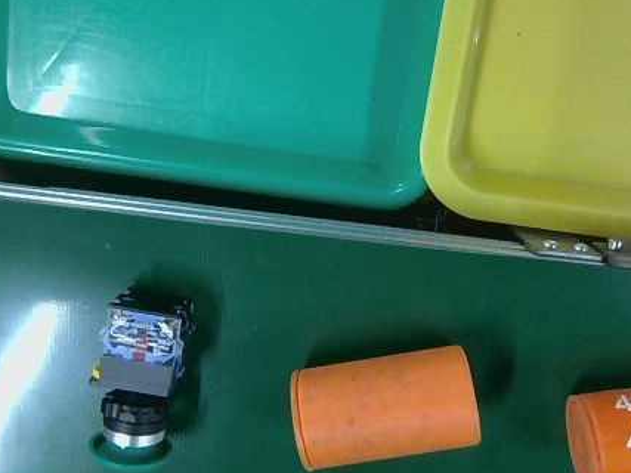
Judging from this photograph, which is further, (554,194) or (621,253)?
(554,194)

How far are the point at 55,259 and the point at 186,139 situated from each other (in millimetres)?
96

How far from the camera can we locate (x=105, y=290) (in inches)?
12.67

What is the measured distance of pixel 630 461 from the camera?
289 mm

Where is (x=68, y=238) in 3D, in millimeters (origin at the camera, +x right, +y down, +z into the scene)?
(-112, 1, 316)

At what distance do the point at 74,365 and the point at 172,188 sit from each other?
103 mm

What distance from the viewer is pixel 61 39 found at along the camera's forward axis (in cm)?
36.3

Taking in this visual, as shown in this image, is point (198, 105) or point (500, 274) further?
point (198, 105)

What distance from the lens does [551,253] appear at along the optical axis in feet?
1.03

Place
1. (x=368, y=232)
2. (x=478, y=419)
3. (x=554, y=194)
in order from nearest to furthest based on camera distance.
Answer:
(x=478, y=419) → (x=368, y=232) → (x=554, y=194)

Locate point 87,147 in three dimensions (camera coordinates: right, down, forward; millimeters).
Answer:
(-116, -46, 357)

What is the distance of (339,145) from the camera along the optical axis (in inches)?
14.63

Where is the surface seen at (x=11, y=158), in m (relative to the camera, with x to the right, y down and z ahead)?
(-0.155, -0.040, 0.358)

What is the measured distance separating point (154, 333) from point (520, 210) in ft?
0.62

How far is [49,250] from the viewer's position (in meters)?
0.32

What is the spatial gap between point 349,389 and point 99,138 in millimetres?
184

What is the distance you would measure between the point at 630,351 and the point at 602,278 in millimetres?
40

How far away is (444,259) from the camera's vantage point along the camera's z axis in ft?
1.03

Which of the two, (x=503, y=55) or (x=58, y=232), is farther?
(x=503, y=55)

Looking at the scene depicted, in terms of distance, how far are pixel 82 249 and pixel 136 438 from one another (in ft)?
0.30

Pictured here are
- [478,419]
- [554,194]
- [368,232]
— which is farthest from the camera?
[554,194]

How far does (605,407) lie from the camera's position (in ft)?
0.99

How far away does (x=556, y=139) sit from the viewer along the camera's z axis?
36.5 centimetres
